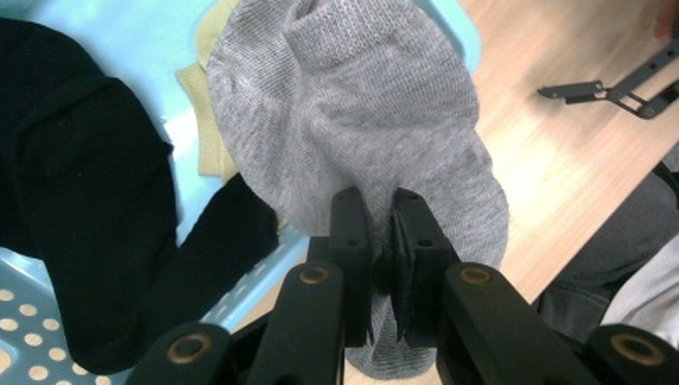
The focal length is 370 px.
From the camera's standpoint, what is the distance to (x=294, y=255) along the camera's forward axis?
0.178m

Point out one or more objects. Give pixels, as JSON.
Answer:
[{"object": "hanging sock", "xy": [353, 119]}]

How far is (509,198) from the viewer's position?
0.955 feet

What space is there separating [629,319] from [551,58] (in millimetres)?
315

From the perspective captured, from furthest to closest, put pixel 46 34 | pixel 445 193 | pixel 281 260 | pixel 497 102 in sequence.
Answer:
pixel 497 102
pixel 46 34
pixel 281 260
pixel 445 193

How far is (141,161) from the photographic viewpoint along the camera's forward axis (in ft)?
0.742

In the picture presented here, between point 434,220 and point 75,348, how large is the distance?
9.11 inches

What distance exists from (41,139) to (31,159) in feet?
0.043

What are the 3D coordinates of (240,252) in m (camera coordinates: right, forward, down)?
(-0.060, 0.222, 0.036)

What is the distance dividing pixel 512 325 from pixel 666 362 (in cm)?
2.0

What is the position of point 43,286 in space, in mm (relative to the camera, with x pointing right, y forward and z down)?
(-190, 232, 60)

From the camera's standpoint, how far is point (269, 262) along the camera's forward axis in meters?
0.190

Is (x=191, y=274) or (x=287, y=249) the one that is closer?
(x=287, y=249)

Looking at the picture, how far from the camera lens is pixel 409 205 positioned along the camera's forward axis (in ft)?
0.313

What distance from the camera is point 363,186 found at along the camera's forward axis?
4.19 inches

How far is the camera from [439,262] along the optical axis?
0.253 ft

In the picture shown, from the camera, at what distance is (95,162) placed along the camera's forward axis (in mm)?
217

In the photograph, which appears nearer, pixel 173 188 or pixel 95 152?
pixel 95 152
